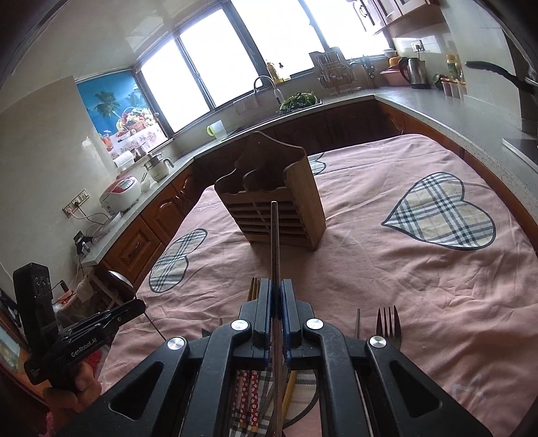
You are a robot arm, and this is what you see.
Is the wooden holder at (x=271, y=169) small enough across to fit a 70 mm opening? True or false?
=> false
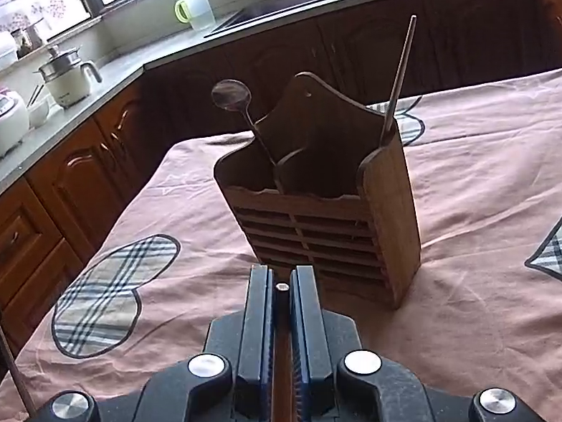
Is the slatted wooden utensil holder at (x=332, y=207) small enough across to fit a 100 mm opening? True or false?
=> false
